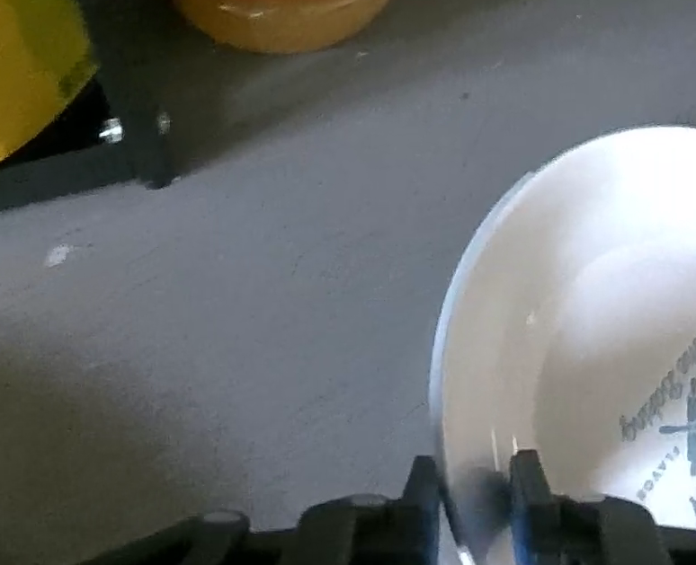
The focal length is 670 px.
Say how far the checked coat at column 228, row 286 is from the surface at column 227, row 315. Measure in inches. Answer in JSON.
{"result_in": null}
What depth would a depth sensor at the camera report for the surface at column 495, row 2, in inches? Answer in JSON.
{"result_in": 9.4}
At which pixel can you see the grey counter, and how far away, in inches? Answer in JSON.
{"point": [306, 289], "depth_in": 7.5}
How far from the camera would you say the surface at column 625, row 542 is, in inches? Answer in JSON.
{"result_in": 3.2}
